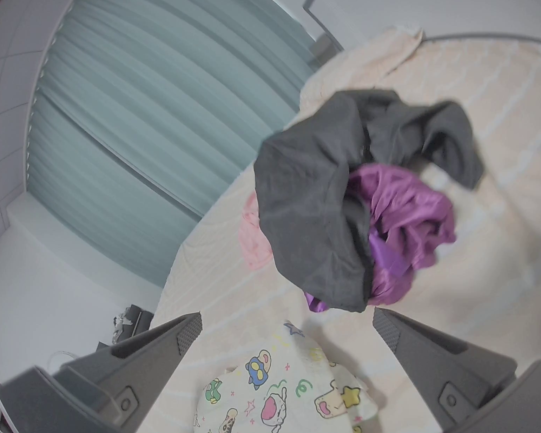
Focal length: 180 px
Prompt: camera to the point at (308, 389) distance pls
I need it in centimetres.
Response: Approx. 12.7 cm.

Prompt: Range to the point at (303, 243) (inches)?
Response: Approx. 7.2 in.

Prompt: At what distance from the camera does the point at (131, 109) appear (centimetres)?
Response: Approx. 113.6 cm.

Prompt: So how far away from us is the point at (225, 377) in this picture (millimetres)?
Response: Approx. 230 mm.

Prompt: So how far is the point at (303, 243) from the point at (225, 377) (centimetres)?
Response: Approx. 26.2 cm.

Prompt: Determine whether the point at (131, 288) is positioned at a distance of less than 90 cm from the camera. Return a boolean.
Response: False

